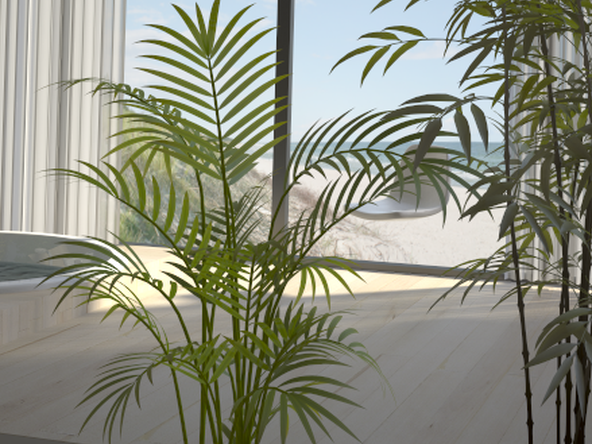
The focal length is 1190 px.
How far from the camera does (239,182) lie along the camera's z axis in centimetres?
1640

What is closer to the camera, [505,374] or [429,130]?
[429,130]

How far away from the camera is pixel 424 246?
1651 cm

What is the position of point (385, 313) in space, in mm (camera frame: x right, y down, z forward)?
(378, 382, 5132)

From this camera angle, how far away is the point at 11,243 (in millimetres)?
6130

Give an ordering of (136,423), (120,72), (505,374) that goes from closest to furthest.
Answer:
(136,423), (505,374), (120,72)

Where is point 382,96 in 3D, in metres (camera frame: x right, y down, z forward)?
(1.18, -1.72, 16.31)

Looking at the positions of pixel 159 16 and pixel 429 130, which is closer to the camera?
pixel 429 130

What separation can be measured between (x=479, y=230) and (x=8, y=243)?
10.9 meters

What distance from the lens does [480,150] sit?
1620 cm

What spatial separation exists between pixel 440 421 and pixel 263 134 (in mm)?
1619

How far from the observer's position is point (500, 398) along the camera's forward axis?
12.7 ft

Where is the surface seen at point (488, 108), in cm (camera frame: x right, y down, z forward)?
(262, -153, 1611)

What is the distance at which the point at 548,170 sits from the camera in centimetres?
181

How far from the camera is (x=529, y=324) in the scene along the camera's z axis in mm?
4973

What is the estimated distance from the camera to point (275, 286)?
230 cm

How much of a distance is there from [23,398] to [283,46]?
2916mm

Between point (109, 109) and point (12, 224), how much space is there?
2.80ft

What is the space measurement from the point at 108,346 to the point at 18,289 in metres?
0.54

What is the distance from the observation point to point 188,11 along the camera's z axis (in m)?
15.9

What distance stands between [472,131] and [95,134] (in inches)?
406

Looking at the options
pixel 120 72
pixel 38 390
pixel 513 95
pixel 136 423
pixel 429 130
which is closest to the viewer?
pixel 429 130
